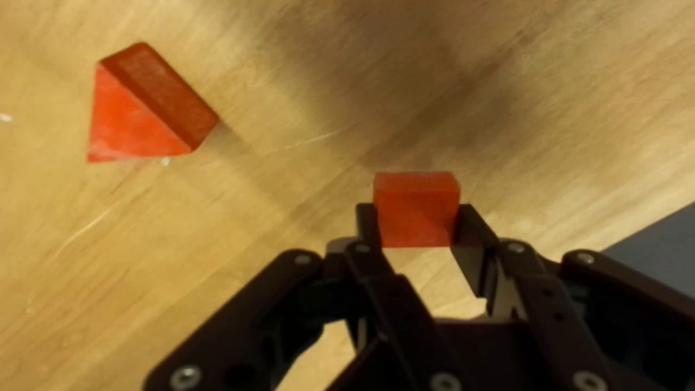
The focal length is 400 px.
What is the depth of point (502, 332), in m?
0.09
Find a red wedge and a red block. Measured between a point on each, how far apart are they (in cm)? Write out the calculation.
Red wedge: pixel (149, 112), depth ≈ 15.4 cm
Red block: pixel (417, 217), depth ≈ 16.3 cm
Offset across the image ≈ 11.3 cm
Depth offset = 16.3 − 15.4 = 0.9 cm
Distance = √(offset across the image² + depth offset²) = √(11.3² + 0.9²) = 11.3 cm
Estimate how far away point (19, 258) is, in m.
0.25
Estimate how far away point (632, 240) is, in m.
0.24
